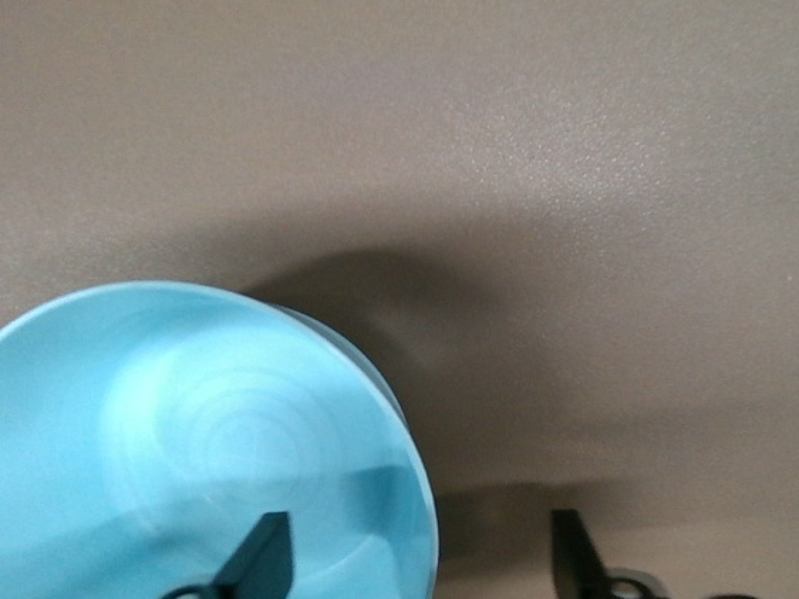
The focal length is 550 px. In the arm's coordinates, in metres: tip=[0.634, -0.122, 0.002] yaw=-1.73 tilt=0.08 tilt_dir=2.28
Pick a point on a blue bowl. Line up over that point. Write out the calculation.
Blue bowl: pixel (172, 410)
Spot straight below the gripper: (422, 534)
Offset right in the picture ≈ -0.077 m
Offset up in the picture ≈ 0.036 m
Picture right, in the arm's axes = (cos(yaw), sin(yaw)) = (cos(-1.73), sin(-1.73)) = (-0.159, -0.987)
Picture up, in the arm's axes = (-sin(yaw), cos(yaw)) = (0.987, -0.159)
Move = offset right * picture right + offset up * picture up = -0.077 * (-0.159, -0.987) + 0.036 * (0.987, -0.159) = (0.048, 0.070) m
Goal = tip + move = (0.634, -0.122) + (0.048, 0.070) = (0.682, -0.052) m
Length of the move = sqrt(0.048^2 + 0.070^2) = 0.085 m
Lined up before moving (within 0.02 m)? 0.085 >= 0.02, so no
